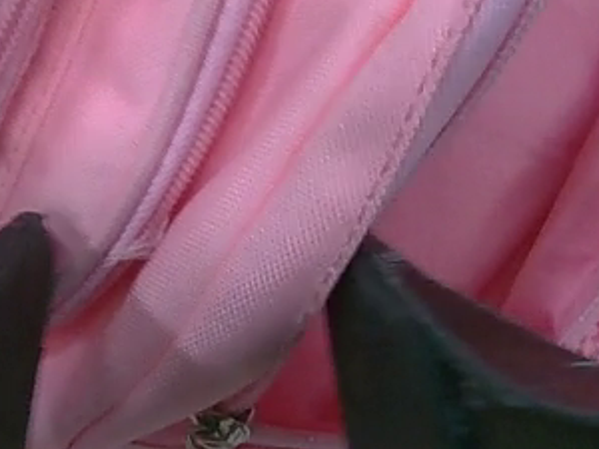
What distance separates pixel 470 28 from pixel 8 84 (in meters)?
0.076

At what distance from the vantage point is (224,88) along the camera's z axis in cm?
12.3

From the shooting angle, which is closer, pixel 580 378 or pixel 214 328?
pixel 580 378

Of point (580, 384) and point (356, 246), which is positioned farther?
point (356, 246)

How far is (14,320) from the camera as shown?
11.3 centimetres

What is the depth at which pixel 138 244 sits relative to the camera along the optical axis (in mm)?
130

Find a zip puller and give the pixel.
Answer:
(220, 432)

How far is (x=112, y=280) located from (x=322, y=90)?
0.051 meters

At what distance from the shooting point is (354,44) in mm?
114

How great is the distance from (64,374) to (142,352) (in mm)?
19

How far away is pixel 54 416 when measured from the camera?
14.1 centimetres

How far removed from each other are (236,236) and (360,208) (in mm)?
20

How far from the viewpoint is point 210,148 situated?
129 millimetres

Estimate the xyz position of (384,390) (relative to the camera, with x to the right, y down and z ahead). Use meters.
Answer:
(0.011, 0.021, 0.107)

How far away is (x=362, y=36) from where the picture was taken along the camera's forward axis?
0.113 m

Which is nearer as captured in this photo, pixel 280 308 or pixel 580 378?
pixel 580 378

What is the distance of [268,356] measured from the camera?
0.127 m

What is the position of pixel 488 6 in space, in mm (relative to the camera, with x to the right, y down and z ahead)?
(25, -29, 107)
